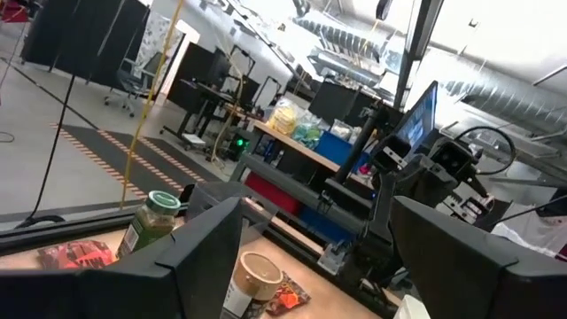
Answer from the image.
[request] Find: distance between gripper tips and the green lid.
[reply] 12.7 inches
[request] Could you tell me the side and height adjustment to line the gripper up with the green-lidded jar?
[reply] Left: 7.3 inches; down: 5.9 inches
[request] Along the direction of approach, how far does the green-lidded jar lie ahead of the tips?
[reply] 8.9 inches
